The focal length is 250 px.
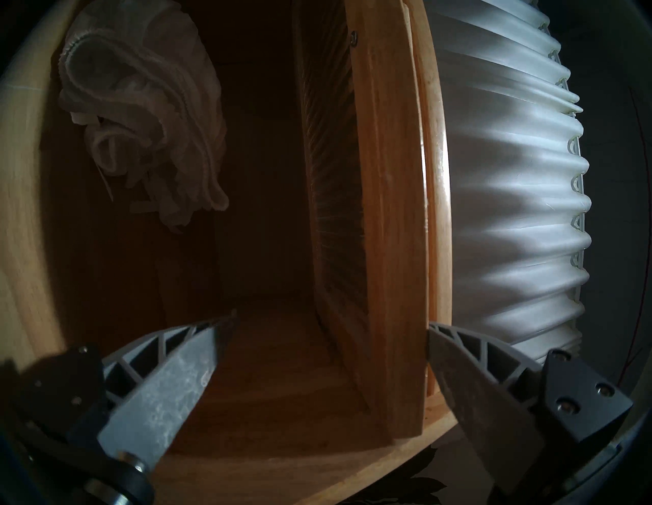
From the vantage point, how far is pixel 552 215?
1.21 metres

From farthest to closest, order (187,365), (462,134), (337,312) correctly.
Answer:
(462,134) > (337,312) > (187,365)

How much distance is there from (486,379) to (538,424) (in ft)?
0.06

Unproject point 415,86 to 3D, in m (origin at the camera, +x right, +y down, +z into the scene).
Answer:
(0.036, -0.062, 0.087)

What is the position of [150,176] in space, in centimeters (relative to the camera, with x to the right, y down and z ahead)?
(-13.5, -5.8, 17.9)

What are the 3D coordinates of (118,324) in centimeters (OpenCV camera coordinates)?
(-13.2, 4.8, 14.2)

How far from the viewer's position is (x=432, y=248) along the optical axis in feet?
0.42

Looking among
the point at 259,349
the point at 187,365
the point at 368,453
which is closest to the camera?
the point at 187,365

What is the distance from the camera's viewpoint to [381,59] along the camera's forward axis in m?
0.09

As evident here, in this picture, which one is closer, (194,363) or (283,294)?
(194,363)

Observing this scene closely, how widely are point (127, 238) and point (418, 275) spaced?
188 mm

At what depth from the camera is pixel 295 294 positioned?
377mm

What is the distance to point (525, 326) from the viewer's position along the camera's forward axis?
4.119 feet

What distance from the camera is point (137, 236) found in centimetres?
17.4

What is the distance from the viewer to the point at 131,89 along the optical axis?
0.11 m

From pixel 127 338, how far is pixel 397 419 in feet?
0.57

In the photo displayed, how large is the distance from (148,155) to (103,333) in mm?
113

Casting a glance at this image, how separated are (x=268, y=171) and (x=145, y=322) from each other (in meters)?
0.28

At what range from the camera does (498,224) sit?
1.15 meters

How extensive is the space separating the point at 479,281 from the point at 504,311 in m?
0.27

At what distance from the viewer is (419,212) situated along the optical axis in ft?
0.31

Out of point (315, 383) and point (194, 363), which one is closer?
point (194, 363)

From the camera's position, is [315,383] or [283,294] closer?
[315,383]
